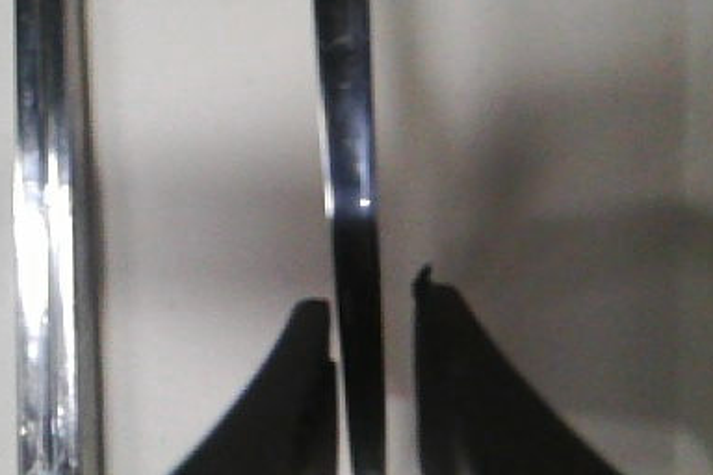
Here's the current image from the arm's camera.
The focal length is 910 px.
The handle @ (338, 60) is located 0.043 m from the end effector's fingertips.
Compared with the fingertips, the chopsticks @ (41, 153) sits off to the side by 0.052 m left.
Looking through the wrist camera, the vertical separation between the gripper's forward line and the chopsticks @ (41, 153) is 0.016 m up.
